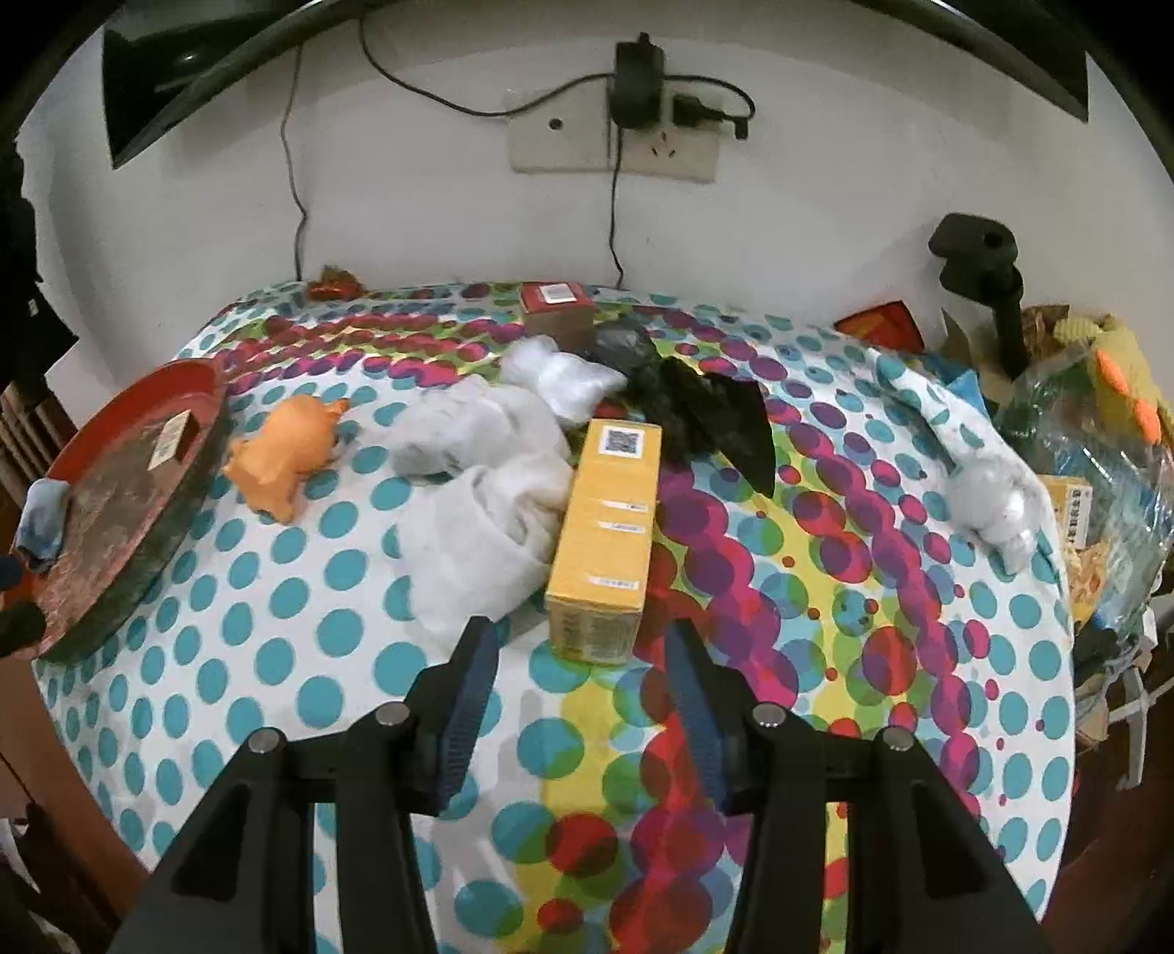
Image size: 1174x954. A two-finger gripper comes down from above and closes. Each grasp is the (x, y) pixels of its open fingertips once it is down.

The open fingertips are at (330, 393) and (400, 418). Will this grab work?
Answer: No

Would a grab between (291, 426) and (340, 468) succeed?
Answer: Yes

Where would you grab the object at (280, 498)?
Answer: [[229, 484], [354, 429]]

